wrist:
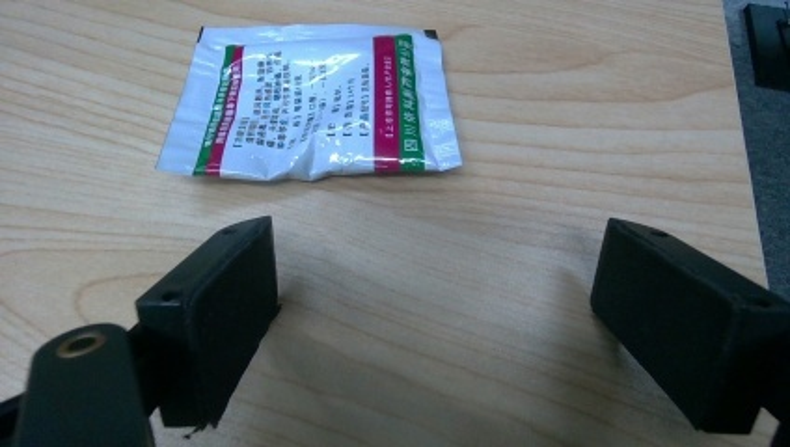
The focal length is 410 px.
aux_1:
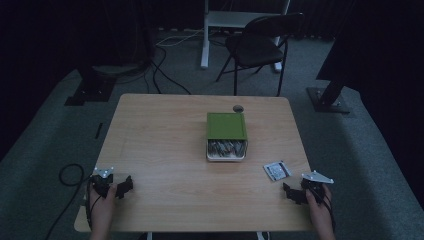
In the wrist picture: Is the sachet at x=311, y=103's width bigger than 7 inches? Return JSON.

{"result": false}

